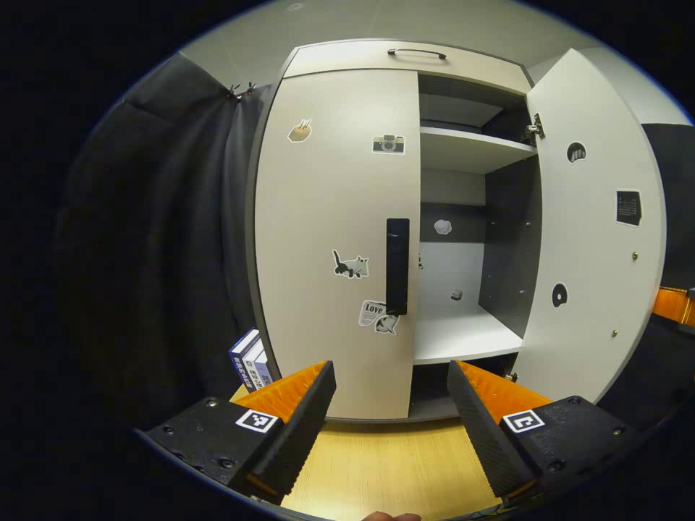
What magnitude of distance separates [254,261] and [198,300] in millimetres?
508

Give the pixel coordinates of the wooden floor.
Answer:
(393, 471)

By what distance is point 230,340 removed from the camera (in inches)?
31.08

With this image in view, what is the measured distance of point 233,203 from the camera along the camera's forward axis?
782 mm

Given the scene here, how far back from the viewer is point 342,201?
31.8 centimetres

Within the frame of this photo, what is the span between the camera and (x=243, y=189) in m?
0.77

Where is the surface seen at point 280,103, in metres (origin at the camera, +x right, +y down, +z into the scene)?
(-0.137, -0.307, 0.308)

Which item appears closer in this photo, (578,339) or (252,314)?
(578,339)

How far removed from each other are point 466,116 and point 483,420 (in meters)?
0.69

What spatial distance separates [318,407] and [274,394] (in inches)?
0.97

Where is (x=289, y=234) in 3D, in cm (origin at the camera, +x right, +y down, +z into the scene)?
(-8.8, -4.3, 33.8)

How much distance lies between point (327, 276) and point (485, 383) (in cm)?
27.2

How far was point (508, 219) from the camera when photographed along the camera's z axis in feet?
1.41

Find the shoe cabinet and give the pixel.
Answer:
[364,61]

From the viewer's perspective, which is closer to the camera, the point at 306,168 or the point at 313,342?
the point at 306,168

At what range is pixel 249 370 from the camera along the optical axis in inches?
20.11

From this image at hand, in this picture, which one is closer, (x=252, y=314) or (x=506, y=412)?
(x=506, y=412)

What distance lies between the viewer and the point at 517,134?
1.076ft

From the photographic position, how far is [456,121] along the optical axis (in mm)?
489
